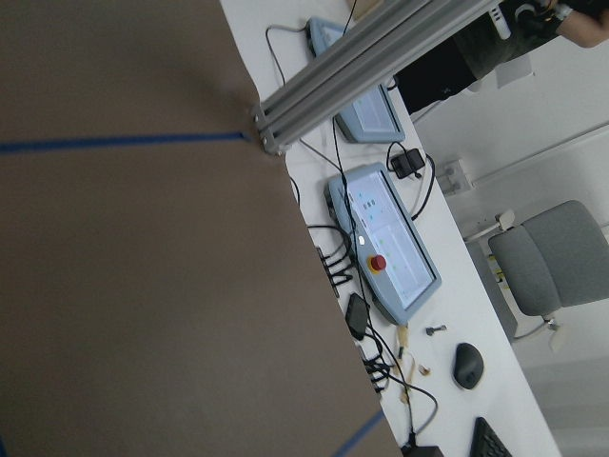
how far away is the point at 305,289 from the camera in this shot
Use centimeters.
Its depth is about 56.9 centimeters.
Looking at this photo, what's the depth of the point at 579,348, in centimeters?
Roughly 222.7 centimeters from the viewpoint.
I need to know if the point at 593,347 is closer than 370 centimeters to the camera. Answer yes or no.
Yes
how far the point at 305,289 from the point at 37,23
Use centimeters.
Roughly 41.2 centimeters.
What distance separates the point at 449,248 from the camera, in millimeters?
1113 millimeters.
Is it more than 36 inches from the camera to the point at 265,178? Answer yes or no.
No
